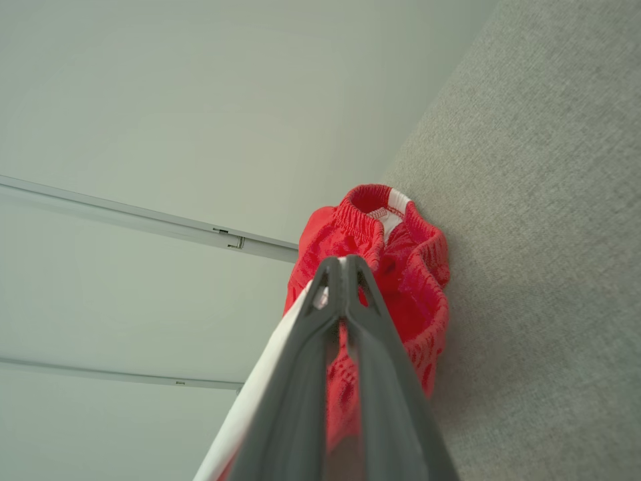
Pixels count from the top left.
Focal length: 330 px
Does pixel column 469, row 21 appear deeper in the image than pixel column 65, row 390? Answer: Nope.
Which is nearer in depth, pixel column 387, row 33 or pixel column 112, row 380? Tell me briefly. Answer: Pixel column 387, row 33, I think.
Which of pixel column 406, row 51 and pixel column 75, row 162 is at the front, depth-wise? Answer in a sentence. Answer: The closer one is pixel column 406, row 51.
